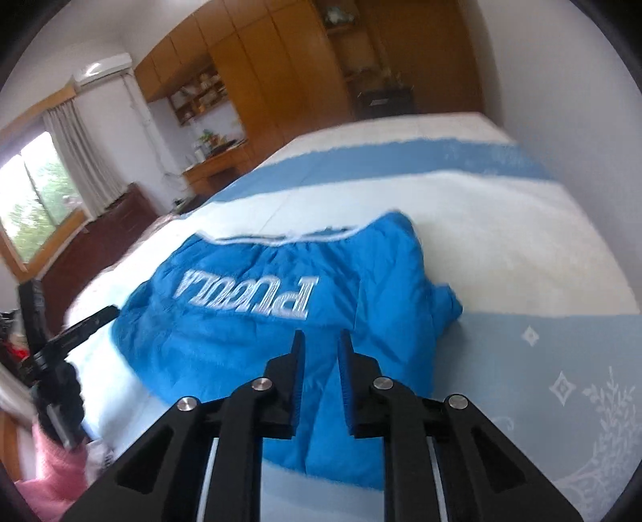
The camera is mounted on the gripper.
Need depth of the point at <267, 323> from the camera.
roughly 9.2 inches

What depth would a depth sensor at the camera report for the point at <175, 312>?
roughly 11.3 inches

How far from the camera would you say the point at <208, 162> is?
roughly 96.5 inches

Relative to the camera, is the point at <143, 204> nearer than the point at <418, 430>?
no

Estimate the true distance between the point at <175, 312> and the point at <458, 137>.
roughly 33.5 inches

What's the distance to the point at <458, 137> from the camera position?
roughly 23.9 inches

